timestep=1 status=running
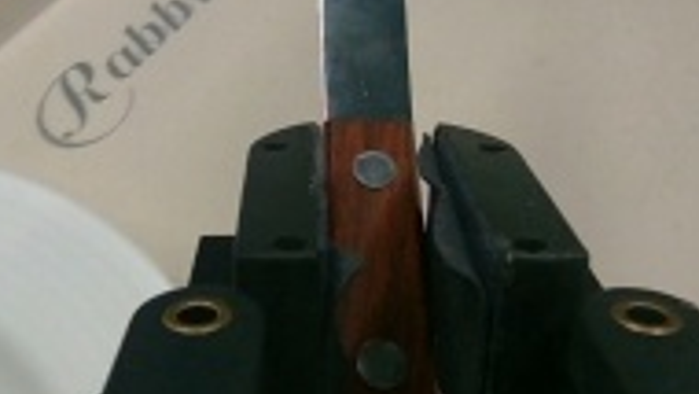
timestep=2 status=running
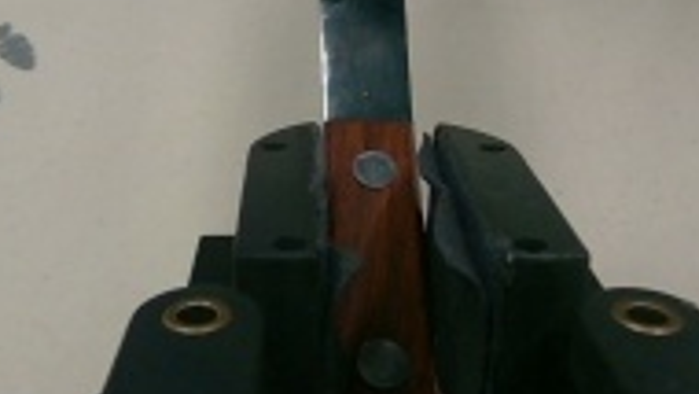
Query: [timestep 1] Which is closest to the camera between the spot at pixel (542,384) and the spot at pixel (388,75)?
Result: The spot at pixel (542,384).
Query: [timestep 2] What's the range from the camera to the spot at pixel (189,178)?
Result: Approximately 17.1 cm.
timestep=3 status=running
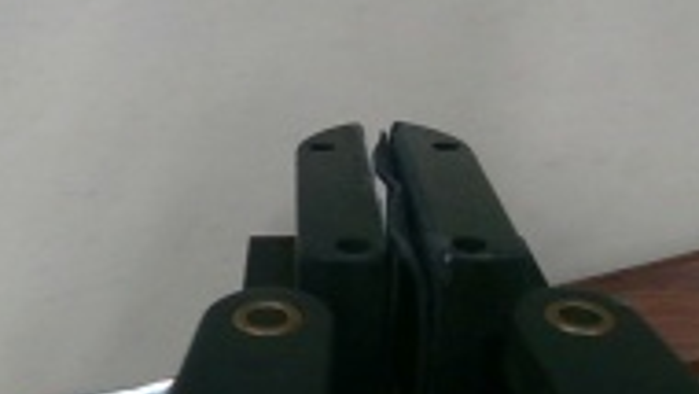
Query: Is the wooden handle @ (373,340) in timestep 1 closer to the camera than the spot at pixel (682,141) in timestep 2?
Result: Yes.
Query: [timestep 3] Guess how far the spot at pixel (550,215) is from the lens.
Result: Approximately 11.7 cm.
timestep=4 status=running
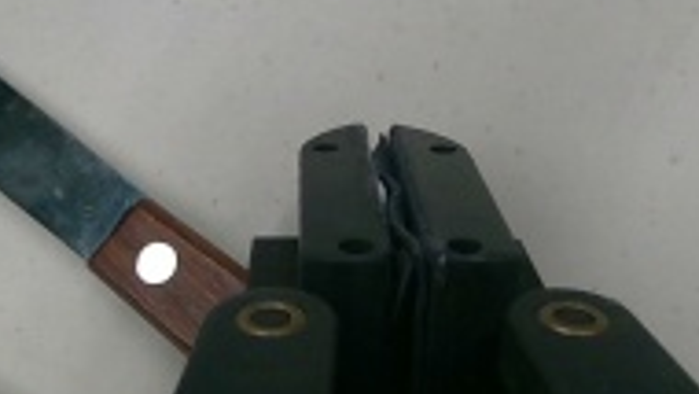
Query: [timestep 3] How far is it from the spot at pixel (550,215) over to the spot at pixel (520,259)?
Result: Approximately 4.0 cm.
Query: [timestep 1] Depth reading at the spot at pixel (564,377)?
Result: Approximately 7.9 cm.
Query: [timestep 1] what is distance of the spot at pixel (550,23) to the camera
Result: Approximately 24.3 cm.
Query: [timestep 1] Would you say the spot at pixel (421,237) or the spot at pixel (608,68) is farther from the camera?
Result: The spot at pixel (608,68).
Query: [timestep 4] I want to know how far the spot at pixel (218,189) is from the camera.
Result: Approximately 12.0 cm.
